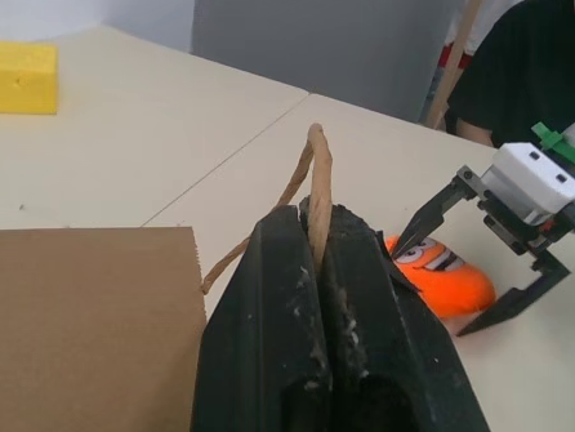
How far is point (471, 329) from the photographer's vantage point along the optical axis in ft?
1.186

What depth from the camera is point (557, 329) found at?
0.394 meters

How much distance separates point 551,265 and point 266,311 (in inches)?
12.88

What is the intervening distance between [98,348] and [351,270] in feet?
0.239

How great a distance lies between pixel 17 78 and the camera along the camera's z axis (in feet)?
1.576

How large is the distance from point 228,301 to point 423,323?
0.084ft

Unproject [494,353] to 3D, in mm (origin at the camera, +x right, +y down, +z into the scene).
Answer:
(141, 94, 359)

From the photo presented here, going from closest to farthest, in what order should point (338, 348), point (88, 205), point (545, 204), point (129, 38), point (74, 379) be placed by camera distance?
point (338, 348)
point (74, 379)
point (545, 204)
point (88, 205)
point (129, 38)

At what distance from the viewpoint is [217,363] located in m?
0.062

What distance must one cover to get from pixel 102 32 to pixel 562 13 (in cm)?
78.1

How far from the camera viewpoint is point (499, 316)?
348 mm

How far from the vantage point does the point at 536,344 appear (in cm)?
37.7

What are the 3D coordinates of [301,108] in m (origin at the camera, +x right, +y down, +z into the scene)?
(0.017, -0.138, 0.651)

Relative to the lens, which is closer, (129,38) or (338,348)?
(338,348)

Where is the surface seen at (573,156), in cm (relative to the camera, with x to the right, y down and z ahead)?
(18.0, -3.8, 32.5)

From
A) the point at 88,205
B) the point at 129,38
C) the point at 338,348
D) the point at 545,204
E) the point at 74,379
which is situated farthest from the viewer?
the point at 129,38

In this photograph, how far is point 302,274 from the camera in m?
0.068

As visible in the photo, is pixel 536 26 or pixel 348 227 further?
pixel 536 26

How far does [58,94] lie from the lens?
55.2 centimetres

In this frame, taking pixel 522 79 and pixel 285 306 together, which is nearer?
pixel 285 306

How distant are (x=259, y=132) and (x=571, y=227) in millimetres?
347

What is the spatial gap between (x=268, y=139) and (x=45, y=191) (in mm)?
241

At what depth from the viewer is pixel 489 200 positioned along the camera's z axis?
1.112 ft
